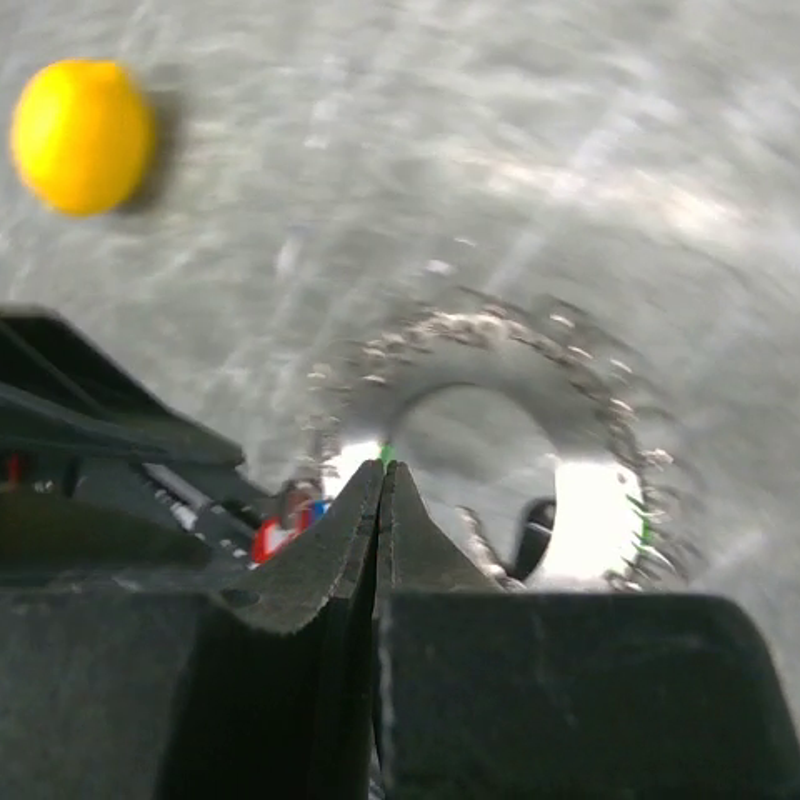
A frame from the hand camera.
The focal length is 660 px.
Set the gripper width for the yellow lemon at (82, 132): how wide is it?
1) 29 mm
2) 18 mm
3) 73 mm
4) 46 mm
3)

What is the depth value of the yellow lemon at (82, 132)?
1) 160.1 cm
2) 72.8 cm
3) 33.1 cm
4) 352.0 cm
3)

